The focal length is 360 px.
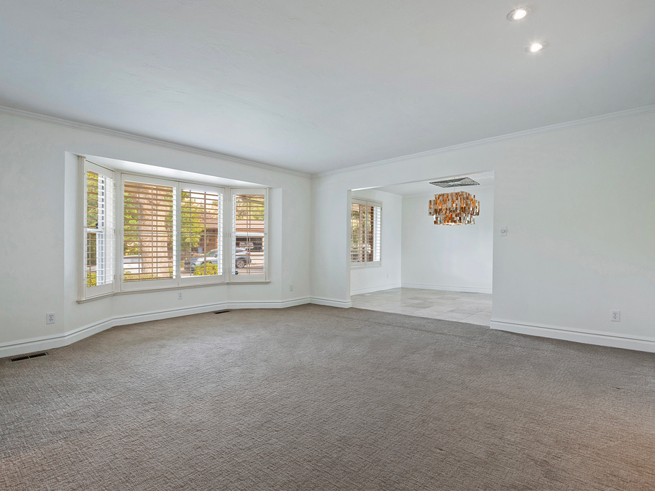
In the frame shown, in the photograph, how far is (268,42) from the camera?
2687mm

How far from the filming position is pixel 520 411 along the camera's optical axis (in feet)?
8.35

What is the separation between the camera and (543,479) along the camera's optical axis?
1.79 metres

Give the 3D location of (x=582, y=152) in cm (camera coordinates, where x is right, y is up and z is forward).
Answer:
(308, 112, 432)

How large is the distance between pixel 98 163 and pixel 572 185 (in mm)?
6180

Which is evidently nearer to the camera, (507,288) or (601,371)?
(601,371)

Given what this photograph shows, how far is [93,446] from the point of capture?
85.0 inches

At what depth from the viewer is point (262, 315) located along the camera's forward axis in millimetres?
6096

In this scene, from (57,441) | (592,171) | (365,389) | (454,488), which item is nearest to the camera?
(454,488)

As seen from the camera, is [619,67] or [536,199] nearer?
[619,67]

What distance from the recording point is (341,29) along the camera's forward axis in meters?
2.52

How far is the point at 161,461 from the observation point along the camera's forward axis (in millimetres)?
1984

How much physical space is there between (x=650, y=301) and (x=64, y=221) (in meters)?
6.76

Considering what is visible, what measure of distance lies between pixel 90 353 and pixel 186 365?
4.24 ft

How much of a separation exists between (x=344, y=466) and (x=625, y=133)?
182 inches

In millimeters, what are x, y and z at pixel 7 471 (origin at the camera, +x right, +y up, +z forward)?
(-1664, -1179, 1921)

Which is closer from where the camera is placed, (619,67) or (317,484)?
(317,484)

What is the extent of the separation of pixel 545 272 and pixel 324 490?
409cm

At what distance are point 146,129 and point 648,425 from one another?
18.7 ft

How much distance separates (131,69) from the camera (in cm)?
311

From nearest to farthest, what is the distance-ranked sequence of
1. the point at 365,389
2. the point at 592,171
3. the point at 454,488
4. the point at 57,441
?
the point at 454,488
the point at 57,441
the point at 365,389
the point at 592,171

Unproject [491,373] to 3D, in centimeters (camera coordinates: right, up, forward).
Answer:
(151, -118, 332)

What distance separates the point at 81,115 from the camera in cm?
421
